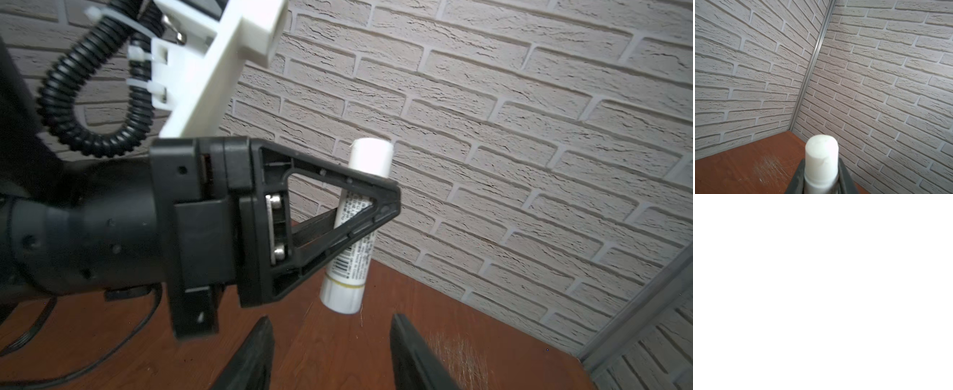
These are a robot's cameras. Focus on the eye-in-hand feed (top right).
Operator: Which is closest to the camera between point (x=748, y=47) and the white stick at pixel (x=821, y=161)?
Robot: the white stick at pixel (x=821, y=161)
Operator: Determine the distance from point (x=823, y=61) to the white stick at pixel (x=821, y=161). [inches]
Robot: roughly 28.4 in
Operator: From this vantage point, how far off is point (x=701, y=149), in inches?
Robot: roughly 15.8 in
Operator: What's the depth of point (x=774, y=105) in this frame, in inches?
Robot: roughly 25.3 in
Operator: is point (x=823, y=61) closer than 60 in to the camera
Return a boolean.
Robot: true
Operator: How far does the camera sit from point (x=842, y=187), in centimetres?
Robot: roughly 6.6 cm
